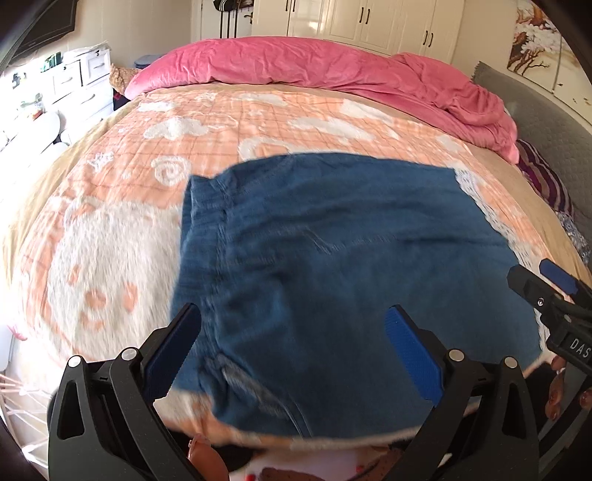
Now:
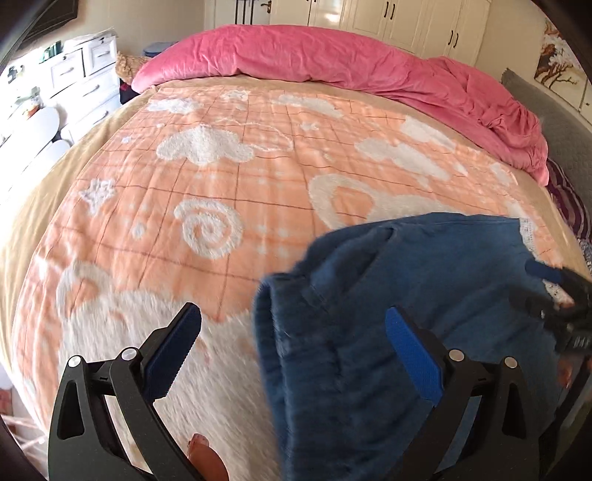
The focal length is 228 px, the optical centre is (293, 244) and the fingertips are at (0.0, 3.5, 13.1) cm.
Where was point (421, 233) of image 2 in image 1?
[321, 163]
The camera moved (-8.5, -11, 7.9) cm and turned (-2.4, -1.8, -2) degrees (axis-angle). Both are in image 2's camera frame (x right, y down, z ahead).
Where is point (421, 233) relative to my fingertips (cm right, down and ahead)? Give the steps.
Match in image 1: (321, 163)
Lens distortion: too large to triangulate
Estimated depth ≈ 20.8 cm
Right of the camera ≈ 13.1 cm
Down from the camera ≈ -1.1 cm
From the fingertips = (right, down, depth) − fingertips = (13.1, -1.1, 20.8) − (0.0, 3.5, 13.1) = (13.1, -4.6, 7.7) cm
Would the fingertips close on that exact spot? no
